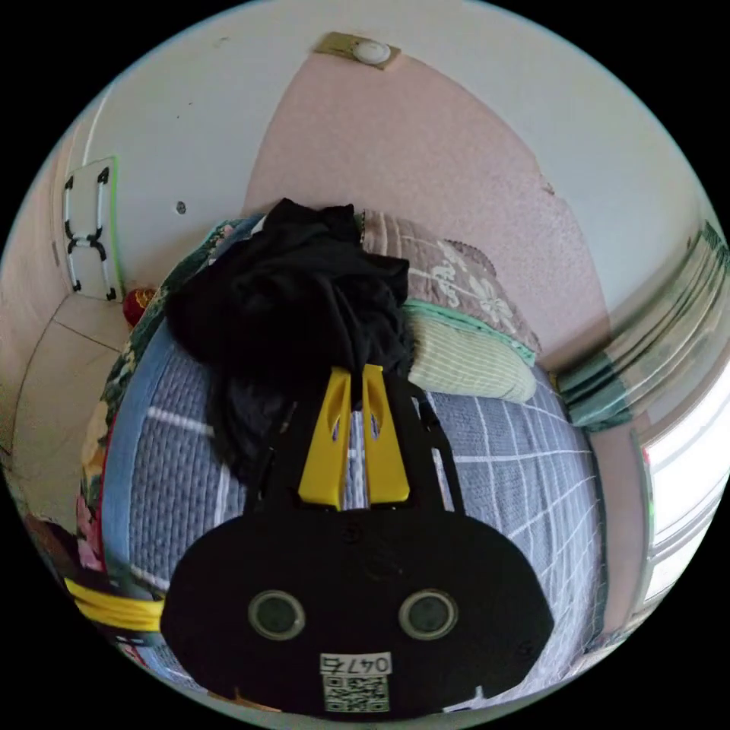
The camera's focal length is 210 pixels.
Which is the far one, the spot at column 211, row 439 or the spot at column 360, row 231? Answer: The spot at column 360, row 231.
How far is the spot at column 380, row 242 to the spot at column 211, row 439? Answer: Approx. 17.3 inches.
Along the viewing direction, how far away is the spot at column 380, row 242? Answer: Approx. 15.5 inches.
